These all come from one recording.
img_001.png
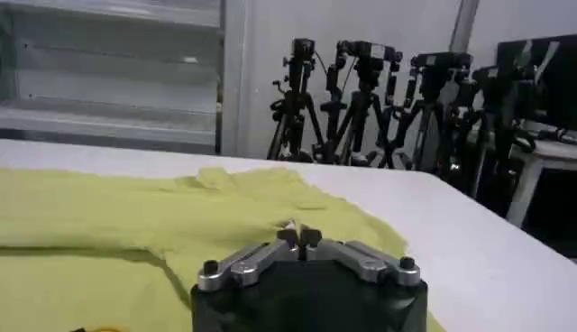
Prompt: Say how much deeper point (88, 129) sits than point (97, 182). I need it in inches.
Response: approx. 23.0 inches

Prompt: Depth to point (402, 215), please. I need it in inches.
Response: approx. 14.7 inches

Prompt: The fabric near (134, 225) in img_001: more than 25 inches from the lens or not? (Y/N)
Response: N

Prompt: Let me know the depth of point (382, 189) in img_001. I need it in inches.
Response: approx. 18.0 inches

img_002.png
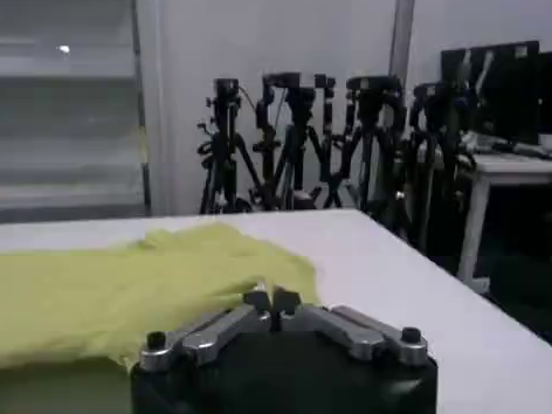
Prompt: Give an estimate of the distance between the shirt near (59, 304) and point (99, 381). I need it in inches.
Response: approx. 6.1 inches

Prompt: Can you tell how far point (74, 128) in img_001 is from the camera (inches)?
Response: approx. 37.1 inches

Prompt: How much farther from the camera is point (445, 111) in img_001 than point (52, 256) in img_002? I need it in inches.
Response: 24.1 inches

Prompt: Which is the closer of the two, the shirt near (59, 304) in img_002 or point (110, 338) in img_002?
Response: point (110, 338) in img_002

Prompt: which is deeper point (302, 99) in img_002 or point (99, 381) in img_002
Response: point (302, 99) in img_002

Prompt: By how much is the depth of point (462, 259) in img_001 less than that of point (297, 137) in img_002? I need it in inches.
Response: 42.4 inches

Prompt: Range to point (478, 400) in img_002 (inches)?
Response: approx. 12.1 inches

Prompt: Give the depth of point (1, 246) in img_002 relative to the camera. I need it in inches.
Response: approx. 23.1 inches

